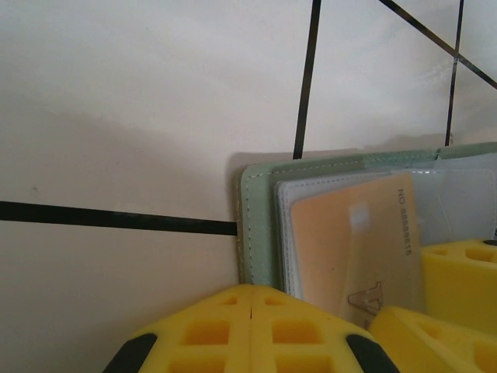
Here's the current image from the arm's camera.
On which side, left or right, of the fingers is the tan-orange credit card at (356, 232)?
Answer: Right.
